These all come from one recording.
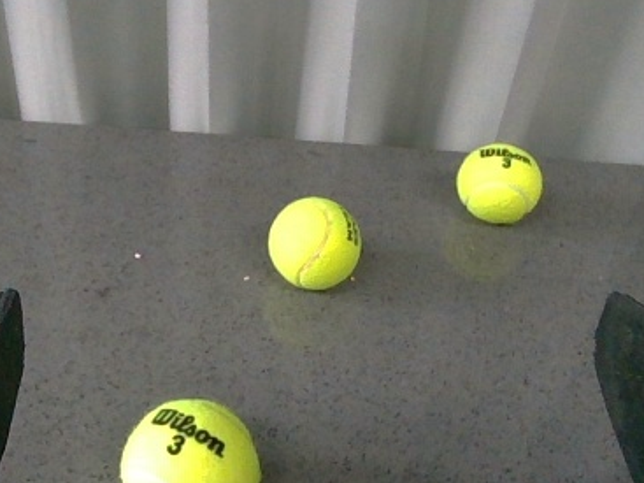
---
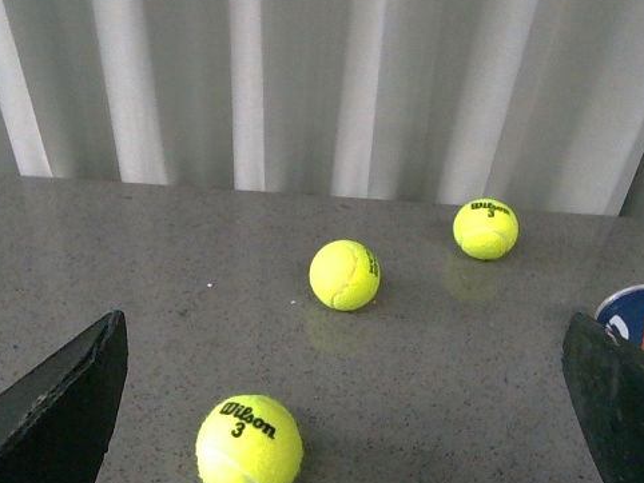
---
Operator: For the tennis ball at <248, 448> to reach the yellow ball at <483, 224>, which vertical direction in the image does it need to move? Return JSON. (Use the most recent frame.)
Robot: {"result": "up"}
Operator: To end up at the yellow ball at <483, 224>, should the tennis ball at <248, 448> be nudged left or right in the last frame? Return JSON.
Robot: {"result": "right"}
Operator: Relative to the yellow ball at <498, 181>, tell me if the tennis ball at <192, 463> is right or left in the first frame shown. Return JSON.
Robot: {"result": "left"}
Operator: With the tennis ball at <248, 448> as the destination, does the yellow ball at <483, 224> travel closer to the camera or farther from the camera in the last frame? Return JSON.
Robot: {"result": "closer"}
